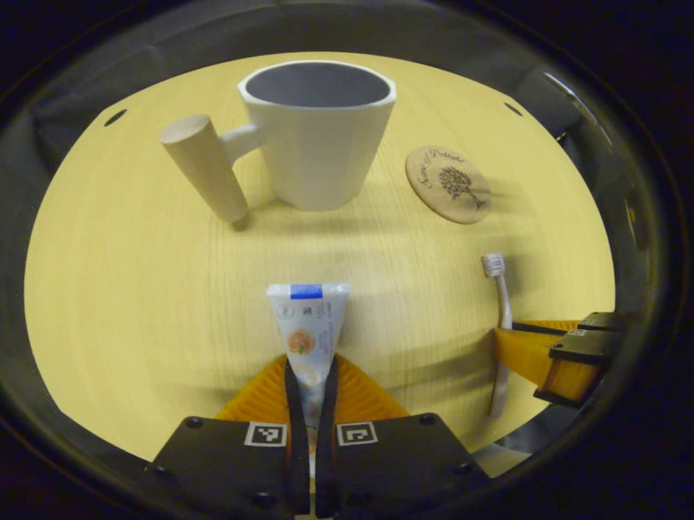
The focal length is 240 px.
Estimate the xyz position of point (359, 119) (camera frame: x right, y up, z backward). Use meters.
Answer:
(0.009, 0.070, -0.083)

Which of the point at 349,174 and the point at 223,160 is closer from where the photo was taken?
the point at 223,160

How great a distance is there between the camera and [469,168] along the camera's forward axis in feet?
0.67

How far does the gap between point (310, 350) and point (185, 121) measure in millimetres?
142

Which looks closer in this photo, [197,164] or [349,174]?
[197,164]

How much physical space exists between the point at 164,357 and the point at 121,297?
2.97 inches

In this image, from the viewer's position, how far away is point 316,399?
104mm

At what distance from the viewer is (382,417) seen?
74mm

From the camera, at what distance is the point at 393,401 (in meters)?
0.09

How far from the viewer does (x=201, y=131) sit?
6.1 centimetres

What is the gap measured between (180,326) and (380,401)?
0.15 meters

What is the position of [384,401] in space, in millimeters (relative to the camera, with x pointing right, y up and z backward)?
(21, -74, -87)

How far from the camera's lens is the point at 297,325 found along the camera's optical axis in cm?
11.7

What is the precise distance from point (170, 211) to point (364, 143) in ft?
0.55

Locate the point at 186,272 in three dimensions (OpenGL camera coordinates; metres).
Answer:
(-0.119, -0.011, -0.140)

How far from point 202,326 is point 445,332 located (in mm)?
182

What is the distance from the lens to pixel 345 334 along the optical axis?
0.15 meters

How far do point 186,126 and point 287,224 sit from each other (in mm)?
110

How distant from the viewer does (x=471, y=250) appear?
182mm

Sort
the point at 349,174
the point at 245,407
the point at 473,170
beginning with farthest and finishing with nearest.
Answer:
the point at 473,170
the point at 349,174
the point at 245,407

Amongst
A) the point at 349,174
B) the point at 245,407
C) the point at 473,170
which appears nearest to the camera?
the point at 245,407

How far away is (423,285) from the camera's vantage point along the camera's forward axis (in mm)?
167

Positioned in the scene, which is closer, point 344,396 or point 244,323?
point 344,396
